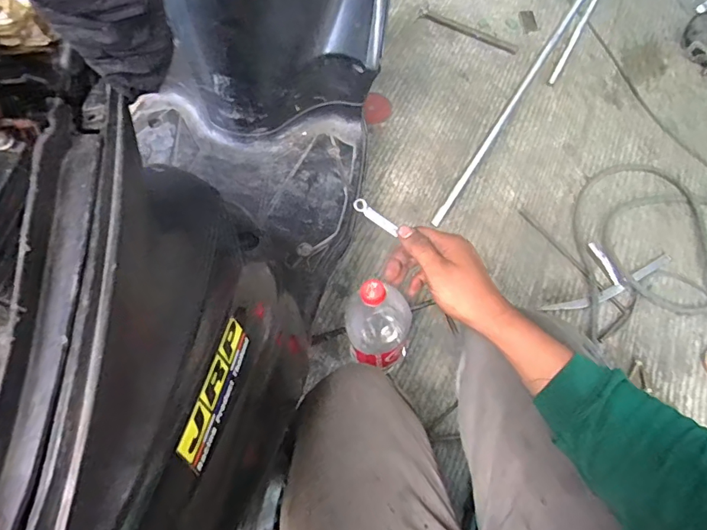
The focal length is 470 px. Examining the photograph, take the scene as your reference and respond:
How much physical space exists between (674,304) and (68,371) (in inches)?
40.71

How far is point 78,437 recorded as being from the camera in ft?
0.80

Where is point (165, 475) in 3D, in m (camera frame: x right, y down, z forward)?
(-0.110, 0.124, 0.293)

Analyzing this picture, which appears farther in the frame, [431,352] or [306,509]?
[431,352]

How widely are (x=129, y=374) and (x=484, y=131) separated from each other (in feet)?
3.27

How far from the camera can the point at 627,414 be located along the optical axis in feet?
1.32

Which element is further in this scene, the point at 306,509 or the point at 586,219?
the point at 586,219

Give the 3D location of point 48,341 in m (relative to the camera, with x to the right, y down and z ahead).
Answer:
(-0.155, 0.038, 0.252)

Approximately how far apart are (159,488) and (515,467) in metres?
0.34

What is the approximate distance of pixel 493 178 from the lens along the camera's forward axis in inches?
41.42

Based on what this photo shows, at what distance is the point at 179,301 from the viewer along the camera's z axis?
1.142 feet

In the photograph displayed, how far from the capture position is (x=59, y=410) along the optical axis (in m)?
0.24

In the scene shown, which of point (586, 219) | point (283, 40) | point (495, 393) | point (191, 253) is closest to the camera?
point (191, 253)

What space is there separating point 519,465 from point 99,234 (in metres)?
0.42

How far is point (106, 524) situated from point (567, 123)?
1184mm

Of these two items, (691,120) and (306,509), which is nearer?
(306,509)

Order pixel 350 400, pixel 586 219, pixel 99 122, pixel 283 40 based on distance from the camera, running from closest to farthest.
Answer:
1. pixel 99 122
2. pixel 350 400
3. pixel 283 40
4. pixel 586 219

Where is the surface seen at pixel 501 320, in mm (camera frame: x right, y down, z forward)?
(143, 53, 447)

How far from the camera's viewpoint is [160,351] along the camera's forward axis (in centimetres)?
31.8

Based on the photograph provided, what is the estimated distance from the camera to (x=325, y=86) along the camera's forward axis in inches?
29.82

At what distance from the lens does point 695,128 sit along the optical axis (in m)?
1.08

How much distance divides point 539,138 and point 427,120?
0.897 feet

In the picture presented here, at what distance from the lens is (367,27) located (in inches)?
24.75
